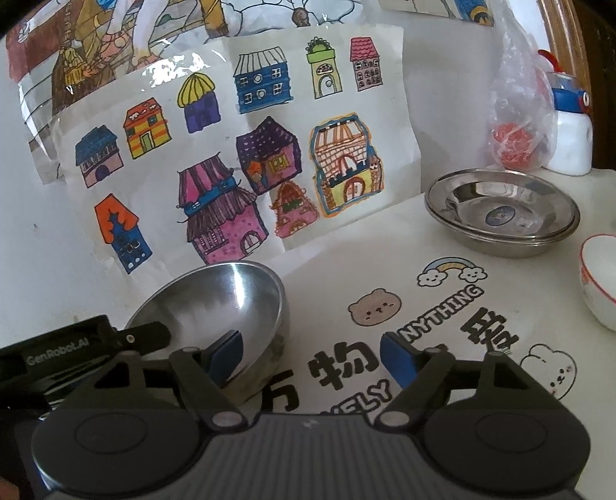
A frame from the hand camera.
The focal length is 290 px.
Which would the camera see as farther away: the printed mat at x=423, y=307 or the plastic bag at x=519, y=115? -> The farther one is the plastic bag.
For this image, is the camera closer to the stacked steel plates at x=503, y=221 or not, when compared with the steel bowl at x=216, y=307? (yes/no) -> no
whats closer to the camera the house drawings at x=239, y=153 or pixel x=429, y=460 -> Pixel x=429, y=460 is nearer the lens.
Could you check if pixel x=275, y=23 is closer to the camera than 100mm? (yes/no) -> no
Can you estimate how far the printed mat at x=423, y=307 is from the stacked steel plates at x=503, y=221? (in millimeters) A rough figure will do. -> Best guess: 138mm.
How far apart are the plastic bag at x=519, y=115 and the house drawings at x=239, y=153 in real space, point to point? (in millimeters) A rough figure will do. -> It's about 374mm.
